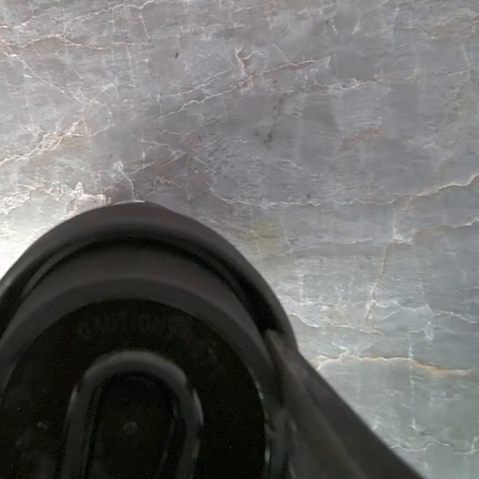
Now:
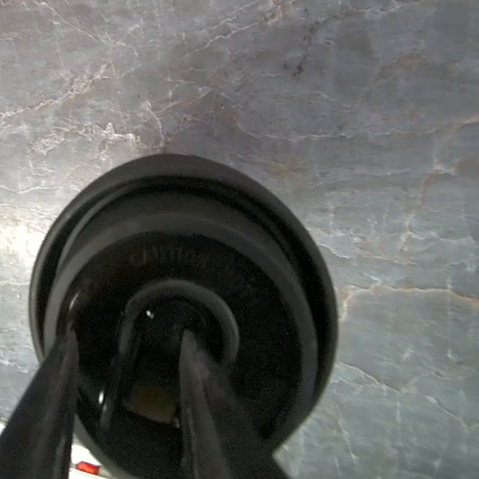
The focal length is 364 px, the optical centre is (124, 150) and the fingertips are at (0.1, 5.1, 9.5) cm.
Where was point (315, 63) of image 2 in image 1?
[285, 132]
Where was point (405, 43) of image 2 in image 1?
[365, 119]
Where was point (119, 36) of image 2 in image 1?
[93, 94]
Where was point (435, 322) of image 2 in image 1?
[399, 391]
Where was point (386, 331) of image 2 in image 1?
[354, 402]
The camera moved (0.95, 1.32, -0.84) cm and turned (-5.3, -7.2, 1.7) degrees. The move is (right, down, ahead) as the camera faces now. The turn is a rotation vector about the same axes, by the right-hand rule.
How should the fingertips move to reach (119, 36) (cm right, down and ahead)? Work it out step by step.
Match in image 1: (93, 94)
Lens distortion: small, but non-square pixels can throw off triangulation
Depth ≈ 21.0 cm
Right of the camera ≈ -0.3 cm
Down from the camera ≈ -6.1 cm
Offset = (right, down, depth) − fingertips = (-0.3, -6.1, 21.0) − (0.1, 5.1, 9.5) = (-0.4, -11.2, 11.5) cm
Between the fingers? no
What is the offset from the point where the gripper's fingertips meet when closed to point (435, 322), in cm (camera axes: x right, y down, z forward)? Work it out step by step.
Match in image 1: (399, 391)
Lens distortion: small, but non-square pixels can throw off triangulation
Depth ≈ 19.7 cm
Right of the camera ≈ 16.8 cm
Down from the camera ≈ 8.7 cm
Offset = (right, down, depth) − fingertips = (16.8, 8.7, 19.7) − (0.1, 5.1, 9.5) = (16.7, 3.6, 10.2) cm
Between the fingers? no
